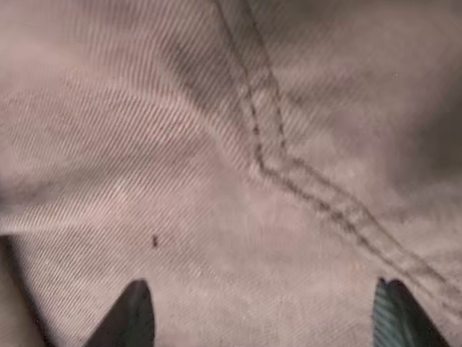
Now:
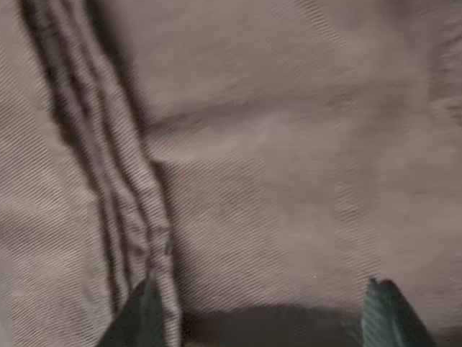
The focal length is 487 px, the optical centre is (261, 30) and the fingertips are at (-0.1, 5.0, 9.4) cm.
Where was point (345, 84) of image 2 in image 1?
[182, 139]
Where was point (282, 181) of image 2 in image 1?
[158, 242]
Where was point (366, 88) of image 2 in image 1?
[202, 142]
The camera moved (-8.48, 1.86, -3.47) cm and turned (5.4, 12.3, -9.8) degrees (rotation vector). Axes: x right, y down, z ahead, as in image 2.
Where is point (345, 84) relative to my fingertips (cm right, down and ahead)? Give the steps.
In image 1: (182, 139)
Lens distortion: small
Without the rotation = (182, 139) rotated by (-5.4, -12.3, 9.8) degrees = (42, 171)
Disparity in x = 42 - 345 = -303 px
Pixels from centre = 42 - 261 = -219 px
Depth = (focal length * move right - pixels from centre * move ahead) / disparity = (487 * (-8.48) - (-219) * (-3.47)) / (-303) = (-4129.76 - 759.93) / (-303) = -4889.69 / (-303) = 16.1 cm
Right of the camera = (x - centre x) * depth / focal length = (345 - 261) * 16.1 / 487 = 2.8 cm
Down from the camera = (y - centre y) * depth / focal length = (84 - 30) * 16.1 / 487 = 1.8 cm
Offset = (right, down, depth) - fingertips = (2.8, 1.8, 16.1) - (-0.1, 5.0, 9.4) = (2.9, -3.2, 6.7) cm
Between the fingers? no
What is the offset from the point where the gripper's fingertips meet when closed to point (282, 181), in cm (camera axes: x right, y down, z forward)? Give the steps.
In image 1: (158, 242)
Lens distortion: small
Without the rotation = (158, 242) rotated by (-5.4, -12.3, 9.8) degrees = (-11, 286)
Disparity in x = -11 - 282 = -293 px
Pixels from centre = -11 - 261 = -272 px
Depth = (focal length * move right - pixels from centre * move ahead) / disparity = (487 * (-8.48) - (-272) * (-3.47)) / (-293) = (-4129.76 - 943.84) / (-293) = -5073.6 / (-293) = 17.3 cm
Right of the camera ~ 0.7 cm
Down from the camera ~ 5.0 cm
Offset = (right, down, depth) - fingertips = (0.7, 5.0, 17.3) - (-0.1, 5.0, 9.4) = (0.8, 0.0, 7.9) cm
Between the fingers? no
